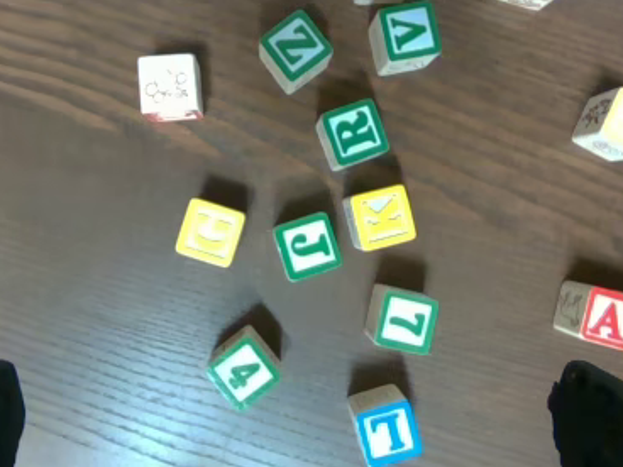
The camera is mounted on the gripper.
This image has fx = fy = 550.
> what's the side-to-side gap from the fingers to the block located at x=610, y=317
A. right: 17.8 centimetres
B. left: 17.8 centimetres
A
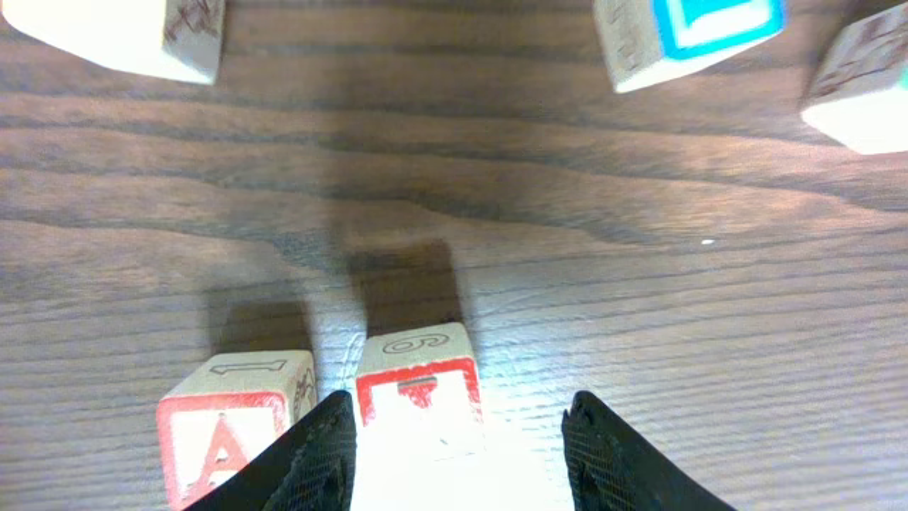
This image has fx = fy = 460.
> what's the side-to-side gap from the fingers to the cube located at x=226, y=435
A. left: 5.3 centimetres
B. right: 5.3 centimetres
A
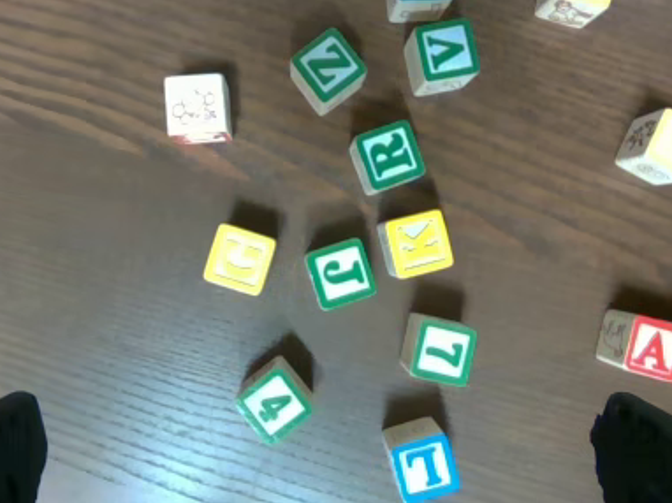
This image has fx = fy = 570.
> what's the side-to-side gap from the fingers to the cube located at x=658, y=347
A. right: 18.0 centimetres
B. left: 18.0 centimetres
A
